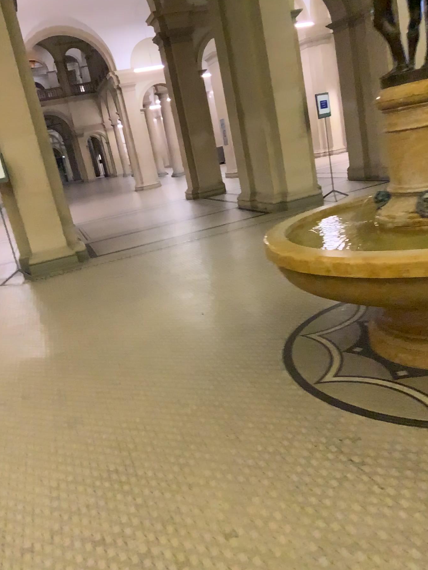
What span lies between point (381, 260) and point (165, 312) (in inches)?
105

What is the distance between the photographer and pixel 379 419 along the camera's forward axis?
2.40 m

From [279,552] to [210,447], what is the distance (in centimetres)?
72

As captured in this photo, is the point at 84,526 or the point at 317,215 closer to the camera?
the point at 84,526

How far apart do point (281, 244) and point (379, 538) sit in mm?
1514

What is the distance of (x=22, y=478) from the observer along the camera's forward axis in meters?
2.49

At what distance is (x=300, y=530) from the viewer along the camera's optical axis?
185 cm

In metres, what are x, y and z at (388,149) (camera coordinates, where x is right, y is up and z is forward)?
(0.96, 0.74, 2.74)

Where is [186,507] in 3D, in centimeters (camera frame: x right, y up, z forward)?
(-11, -91, 208)

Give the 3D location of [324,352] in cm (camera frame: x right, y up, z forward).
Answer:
(69, -43, 315)

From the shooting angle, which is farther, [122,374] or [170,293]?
[170,293]

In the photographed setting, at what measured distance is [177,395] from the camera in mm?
3027

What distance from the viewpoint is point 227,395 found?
291 centimetres

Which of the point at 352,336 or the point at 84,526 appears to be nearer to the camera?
the point at 84,526

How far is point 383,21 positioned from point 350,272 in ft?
4.53

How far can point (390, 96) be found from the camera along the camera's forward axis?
8.53ft

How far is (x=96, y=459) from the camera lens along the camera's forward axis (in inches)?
99.5

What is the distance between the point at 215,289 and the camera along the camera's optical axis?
488cm

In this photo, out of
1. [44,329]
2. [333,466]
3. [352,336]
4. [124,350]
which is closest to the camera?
[333,466]

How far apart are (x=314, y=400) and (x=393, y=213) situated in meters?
1.12

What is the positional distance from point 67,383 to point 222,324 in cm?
125

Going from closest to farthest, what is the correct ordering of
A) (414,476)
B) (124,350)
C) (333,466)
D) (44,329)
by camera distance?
(414,476)
(333,466)
(124,350)
(44,329)

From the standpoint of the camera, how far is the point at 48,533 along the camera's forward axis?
2091 millimetres
